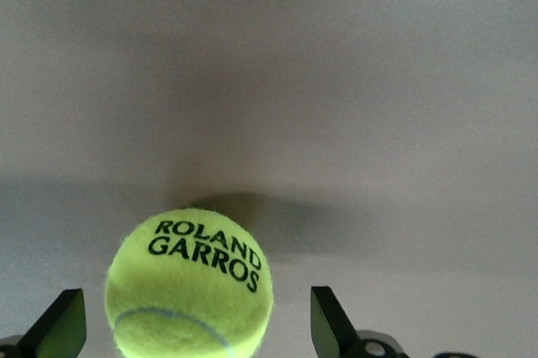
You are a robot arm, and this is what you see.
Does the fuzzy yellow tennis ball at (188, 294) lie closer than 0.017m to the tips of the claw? No.
